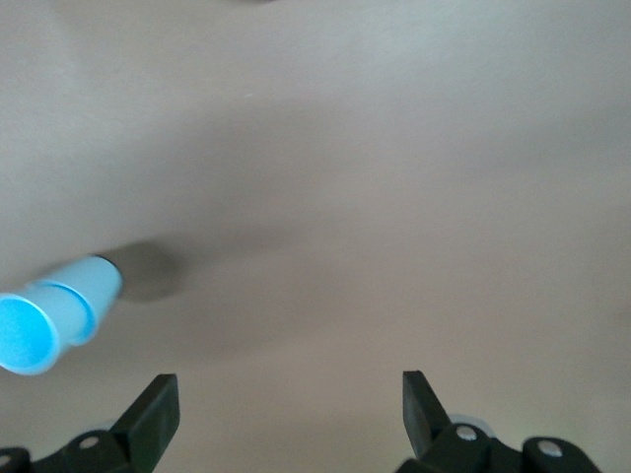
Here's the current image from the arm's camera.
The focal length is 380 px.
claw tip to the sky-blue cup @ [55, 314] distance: 27.0 centimetres
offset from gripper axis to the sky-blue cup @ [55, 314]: left by 21.4 centimetres, then down by 2.5 centimetres
